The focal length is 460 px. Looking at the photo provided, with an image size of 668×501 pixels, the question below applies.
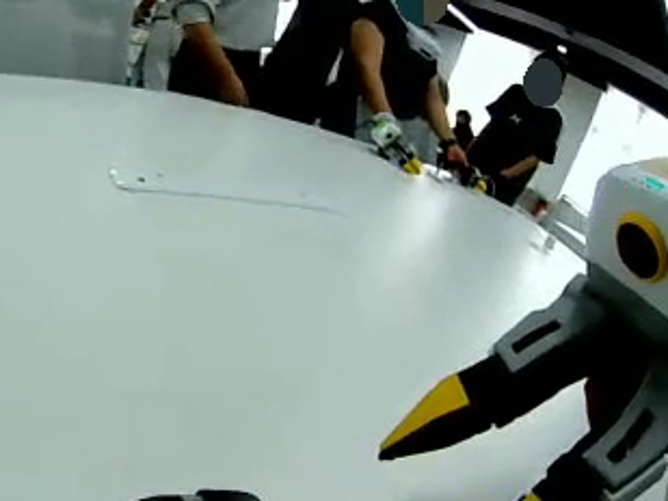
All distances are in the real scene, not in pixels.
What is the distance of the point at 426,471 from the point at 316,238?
0.315m

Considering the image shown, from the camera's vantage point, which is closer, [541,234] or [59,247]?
[59,247]

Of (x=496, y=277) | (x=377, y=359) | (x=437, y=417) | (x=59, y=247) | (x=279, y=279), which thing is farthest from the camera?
(x=496, y=277)

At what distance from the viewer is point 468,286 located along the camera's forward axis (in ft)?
2.076

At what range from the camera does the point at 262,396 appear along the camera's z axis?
0.842 feet

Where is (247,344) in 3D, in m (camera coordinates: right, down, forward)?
(-0.056, 0.062, 0.294)

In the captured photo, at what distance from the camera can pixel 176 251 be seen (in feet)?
1.187

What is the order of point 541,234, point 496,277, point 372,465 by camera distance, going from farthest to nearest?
1. point 541,234
2. point 496,277
3. point 372,465

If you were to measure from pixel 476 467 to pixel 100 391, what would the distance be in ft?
0.826

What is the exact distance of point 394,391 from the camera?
32.3cm

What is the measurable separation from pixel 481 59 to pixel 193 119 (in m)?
5.751

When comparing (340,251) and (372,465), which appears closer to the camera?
(372,465)

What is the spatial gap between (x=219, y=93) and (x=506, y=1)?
4.774 m

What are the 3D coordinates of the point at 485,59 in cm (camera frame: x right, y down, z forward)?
(215.0, -253.5, 555.3)

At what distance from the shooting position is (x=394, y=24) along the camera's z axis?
1.557 meters

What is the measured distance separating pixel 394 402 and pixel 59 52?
105.7 cm

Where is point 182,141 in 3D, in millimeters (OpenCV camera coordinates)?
(-229, -177, 681)

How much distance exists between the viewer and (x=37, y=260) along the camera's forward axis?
26.9 centimetres

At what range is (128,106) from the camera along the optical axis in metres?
0.777

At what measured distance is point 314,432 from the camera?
0.816 ft

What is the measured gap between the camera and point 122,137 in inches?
23.08

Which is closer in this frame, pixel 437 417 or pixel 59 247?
pixel 437 417

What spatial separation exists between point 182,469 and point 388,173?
1.062 metres
